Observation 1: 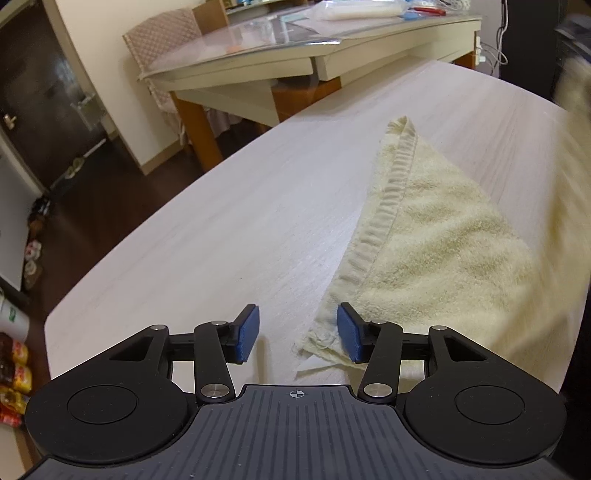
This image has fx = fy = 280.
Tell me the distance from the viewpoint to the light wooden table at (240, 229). 9.4 inches
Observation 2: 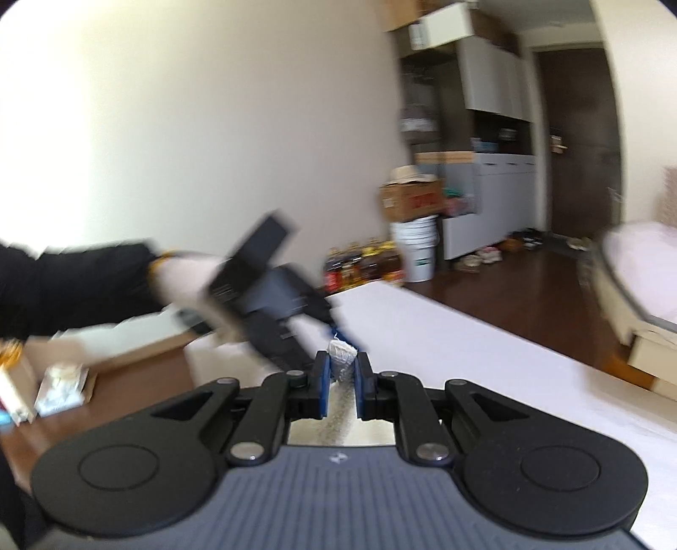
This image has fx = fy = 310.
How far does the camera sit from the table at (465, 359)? 14.2 inches
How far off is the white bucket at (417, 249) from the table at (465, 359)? 72.5 inches
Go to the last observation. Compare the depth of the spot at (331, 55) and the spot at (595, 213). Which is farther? the spot at (595, 213)
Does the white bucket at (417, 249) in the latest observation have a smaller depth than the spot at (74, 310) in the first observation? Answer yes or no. no
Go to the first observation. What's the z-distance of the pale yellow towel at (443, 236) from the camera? 6.8 inches
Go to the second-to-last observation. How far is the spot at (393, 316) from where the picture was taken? 5.9 inches
